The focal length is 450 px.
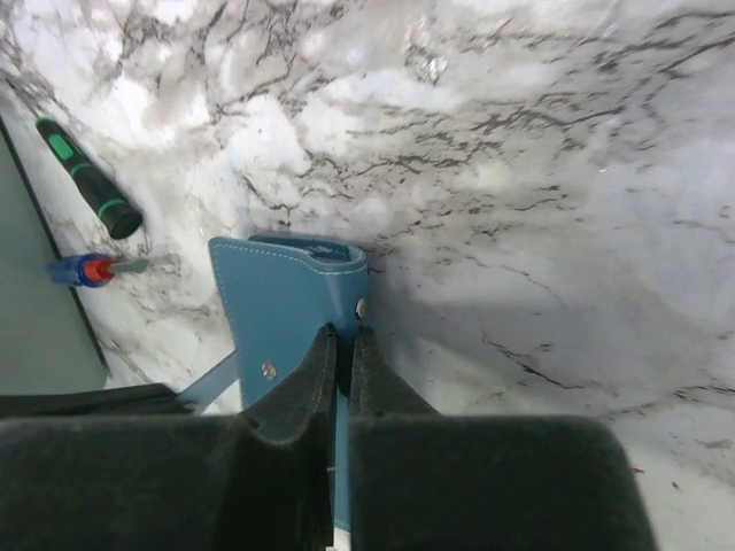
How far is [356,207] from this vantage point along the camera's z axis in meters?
0.148

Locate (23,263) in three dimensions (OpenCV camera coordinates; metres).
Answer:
(-0.279, -0.012, 0.357)

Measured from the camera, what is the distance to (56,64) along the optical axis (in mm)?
242

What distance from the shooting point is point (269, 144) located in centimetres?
16.2

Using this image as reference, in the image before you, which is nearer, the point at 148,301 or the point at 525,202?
the point at 525,202

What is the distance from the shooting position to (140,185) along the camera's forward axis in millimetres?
237

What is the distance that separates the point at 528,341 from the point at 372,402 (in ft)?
0.205

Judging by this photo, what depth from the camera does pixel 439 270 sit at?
13.7cm

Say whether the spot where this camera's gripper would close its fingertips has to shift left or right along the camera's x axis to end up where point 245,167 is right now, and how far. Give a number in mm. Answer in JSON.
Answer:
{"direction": "left", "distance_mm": 43}

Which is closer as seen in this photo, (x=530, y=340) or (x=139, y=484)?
(x=139, y=484)

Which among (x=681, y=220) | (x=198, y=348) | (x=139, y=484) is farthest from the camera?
(x=198, y=348)

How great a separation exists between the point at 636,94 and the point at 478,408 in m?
0.102

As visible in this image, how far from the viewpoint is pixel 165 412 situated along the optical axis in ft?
0.618

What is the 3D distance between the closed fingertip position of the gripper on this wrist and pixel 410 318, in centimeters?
2.0

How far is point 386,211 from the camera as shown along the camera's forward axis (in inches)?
5.55

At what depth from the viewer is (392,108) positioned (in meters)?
0.125

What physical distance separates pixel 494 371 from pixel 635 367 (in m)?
0.040

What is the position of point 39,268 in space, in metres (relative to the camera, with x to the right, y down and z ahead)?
(-0.274, -0.009, 0.367)

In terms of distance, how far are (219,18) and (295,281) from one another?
9.3 cm

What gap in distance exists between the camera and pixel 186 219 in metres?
0.220

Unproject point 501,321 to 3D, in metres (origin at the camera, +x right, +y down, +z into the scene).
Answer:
(0.038, 0.013, 0.131)

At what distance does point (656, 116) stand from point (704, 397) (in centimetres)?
6.6

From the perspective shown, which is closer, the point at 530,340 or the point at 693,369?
the point at 693,369

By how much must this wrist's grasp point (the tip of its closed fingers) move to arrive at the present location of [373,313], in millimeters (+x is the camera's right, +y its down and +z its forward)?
(7, -7, 14)

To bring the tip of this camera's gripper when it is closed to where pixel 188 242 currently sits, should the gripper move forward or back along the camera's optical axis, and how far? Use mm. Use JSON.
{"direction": "forward", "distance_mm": 80}

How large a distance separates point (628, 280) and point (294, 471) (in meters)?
0.091

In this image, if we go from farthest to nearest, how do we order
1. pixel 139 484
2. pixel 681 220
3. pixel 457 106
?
pixel 457 106
pixel 681 220
pixel 139 484
